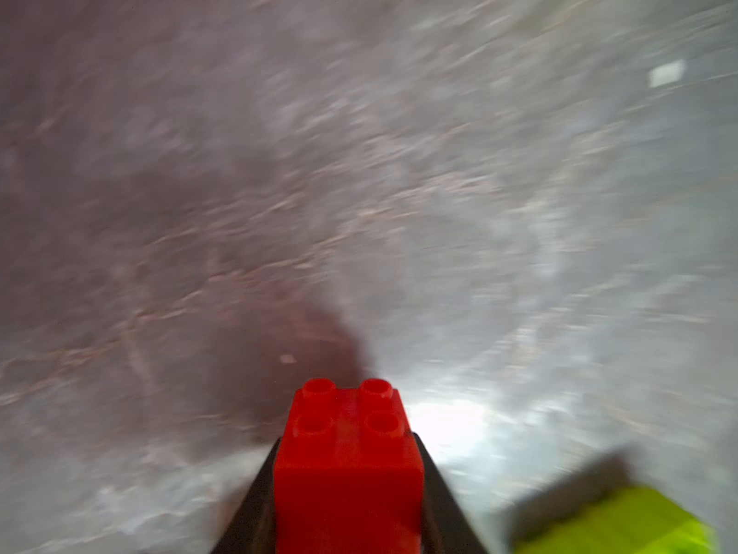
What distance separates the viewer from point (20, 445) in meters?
0.09

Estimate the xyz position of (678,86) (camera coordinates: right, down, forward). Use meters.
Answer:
(0.116, -0.067, 0.126)

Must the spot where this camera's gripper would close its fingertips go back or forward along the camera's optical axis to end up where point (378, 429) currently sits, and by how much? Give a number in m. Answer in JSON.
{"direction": "back", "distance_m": 0.018}

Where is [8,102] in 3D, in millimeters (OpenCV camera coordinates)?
(-105, -47, 82)

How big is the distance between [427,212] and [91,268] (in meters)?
0.11

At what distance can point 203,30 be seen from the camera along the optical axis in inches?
3.59

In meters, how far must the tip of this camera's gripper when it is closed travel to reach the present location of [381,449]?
0.03

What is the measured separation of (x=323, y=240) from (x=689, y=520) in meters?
0.16

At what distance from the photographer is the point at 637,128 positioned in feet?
0.41

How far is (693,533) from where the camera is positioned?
119 millimetres

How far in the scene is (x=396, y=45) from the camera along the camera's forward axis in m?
0.10

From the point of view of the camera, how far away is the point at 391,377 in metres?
0.11

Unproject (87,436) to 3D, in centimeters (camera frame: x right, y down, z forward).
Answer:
(-9.2, 4.8, 9.5)

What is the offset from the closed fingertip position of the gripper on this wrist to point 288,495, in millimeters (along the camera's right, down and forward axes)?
(-9, -7, -29)

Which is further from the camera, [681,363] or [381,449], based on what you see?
[681,363]

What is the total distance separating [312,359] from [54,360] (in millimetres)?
81

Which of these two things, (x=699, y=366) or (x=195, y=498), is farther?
(x=699, y=366)

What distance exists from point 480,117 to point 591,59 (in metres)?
0.05

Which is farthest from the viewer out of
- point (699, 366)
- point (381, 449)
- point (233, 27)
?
point (699, 366)

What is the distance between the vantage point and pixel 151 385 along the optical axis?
0.320ft

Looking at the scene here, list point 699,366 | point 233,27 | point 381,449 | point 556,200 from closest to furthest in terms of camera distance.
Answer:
1. point 381,449
2. point 233,27
3. point 556,200
4. point 699,366

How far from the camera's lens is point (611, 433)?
136mm

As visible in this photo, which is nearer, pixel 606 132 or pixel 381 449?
pixel 381 449

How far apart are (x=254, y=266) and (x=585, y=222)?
0.402ft

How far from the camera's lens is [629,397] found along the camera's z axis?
0.14 m

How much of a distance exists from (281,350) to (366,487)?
2.06 inches

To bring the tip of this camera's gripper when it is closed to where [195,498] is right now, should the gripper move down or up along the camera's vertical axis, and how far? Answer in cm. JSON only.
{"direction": "down", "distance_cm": 2.1}
